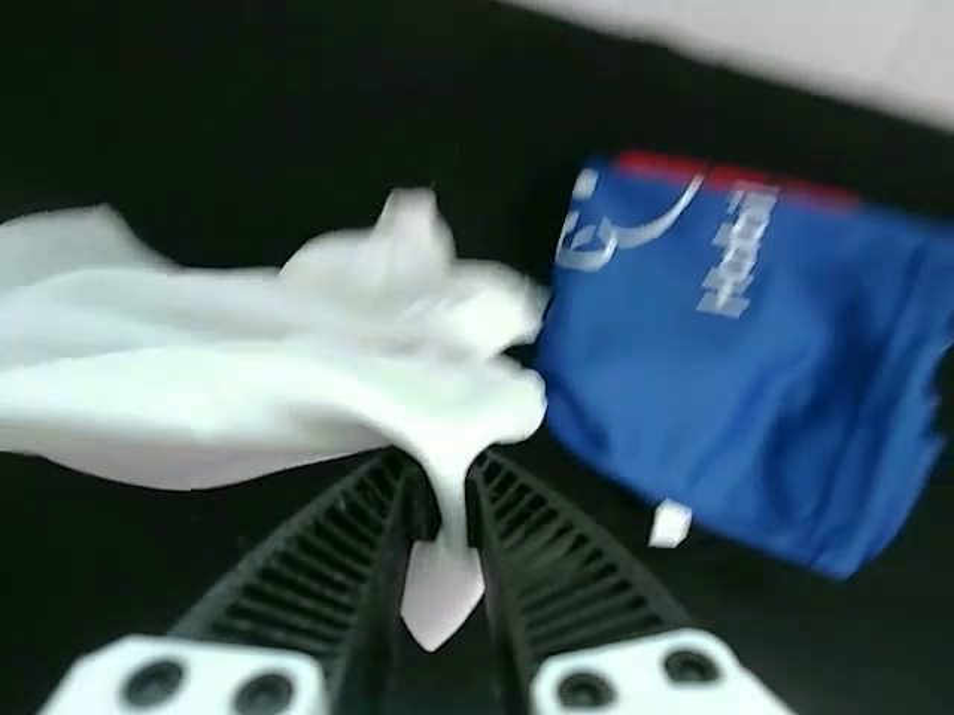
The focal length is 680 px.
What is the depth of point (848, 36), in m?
0.396
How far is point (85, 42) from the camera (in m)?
0.356
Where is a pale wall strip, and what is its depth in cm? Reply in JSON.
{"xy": [835, 46], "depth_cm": 40.0}
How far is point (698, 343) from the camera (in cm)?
29.9
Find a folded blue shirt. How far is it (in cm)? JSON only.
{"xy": [746, 358], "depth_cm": 30.1}
